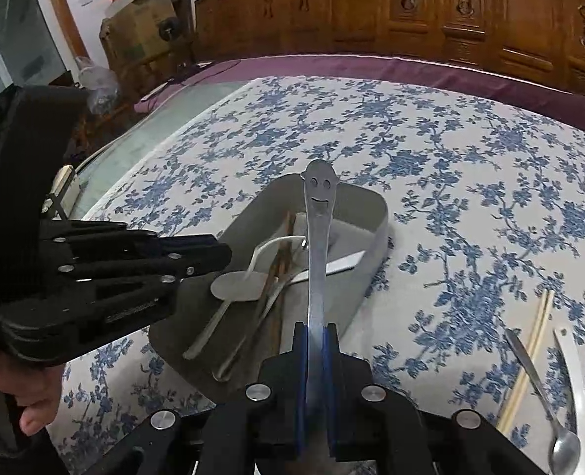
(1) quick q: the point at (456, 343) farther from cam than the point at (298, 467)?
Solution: Yes.
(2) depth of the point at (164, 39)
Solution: 138.1 cm.
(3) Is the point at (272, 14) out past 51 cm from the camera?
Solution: Yes.
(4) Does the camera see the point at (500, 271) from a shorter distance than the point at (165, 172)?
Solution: Yes.
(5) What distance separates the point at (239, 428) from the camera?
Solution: 6.3 cm.
